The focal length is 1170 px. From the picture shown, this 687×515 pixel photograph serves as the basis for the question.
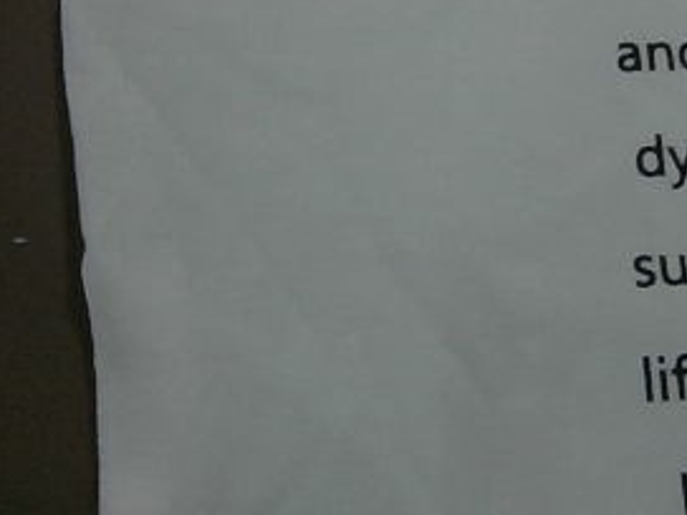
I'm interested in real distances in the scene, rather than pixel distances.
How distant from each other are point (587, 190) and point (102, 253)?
95 mm

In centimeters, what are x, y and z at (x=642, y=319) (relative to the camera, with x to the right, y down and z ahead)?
(5.9, 1.2, 23.2)

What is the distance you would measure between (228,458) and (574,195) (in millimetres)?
83

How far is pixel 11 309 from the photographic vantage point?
0.22m

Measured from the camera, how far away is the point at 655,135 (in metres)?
0.24

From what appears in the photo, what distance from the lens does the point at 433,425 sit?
223 millimetres

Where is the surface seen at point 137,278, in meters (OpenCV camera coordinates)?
(-0.037, 0.004, 0.219)

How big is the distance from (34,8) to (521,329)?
11.1 centimetres

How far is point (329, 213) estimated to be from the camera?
226mm

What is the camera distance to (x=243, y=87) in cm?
22.6

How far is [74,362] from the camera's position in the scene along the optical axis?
217mm

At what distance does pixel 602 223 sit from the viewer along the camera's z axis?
0.765 feet

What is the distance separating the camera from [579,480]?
0.741 ft

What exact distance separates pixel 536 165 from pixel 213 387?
0.08 m

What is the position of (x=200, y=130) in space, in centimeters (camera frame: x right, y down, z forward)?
(-2.7, -2.4, 22.4)

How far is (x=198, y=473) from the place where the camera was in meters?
0.22

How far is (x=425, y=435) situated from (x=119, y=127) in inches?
3.19

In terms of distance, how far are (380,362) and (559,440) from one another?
38 millimetres
